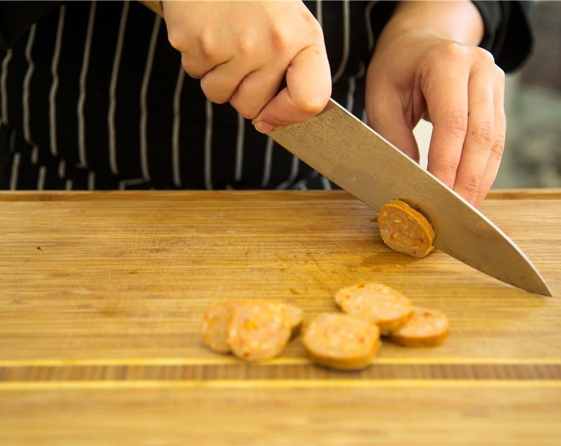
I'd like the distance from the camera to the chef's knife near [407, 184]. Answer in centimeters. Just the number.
56.3
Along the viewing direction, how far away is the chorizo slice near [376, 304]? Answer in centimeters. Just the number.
49.4
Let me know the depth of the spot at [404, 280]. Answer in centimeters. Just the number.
54.2
